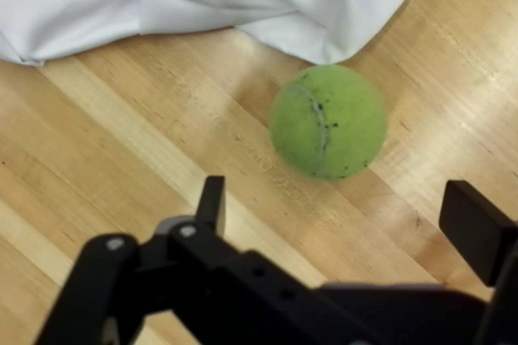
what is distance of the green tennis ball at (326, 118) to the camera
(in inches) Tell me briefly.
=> The distance from the camera to the green tennis ball at (326, 118) is 7.5 inches.
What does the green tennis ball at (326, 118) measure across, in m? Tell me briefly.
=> The width across the green tennis ball at (326, 118) works out to 0.059 metres.
